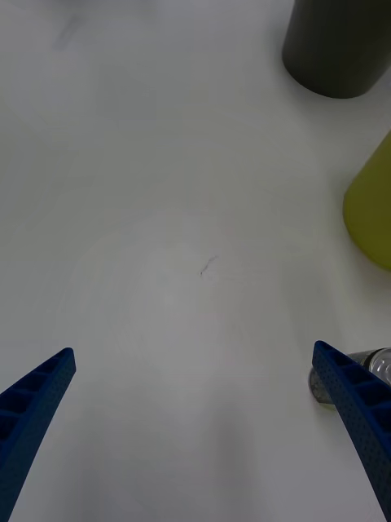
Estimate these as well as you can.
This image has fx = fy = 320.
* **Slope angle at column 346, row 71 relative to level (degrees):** 86
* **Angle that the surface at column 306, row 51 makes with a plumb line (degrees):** 9
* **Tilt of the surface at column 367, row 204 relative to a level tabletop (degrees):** 81
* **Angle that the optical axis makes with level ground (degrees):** 66
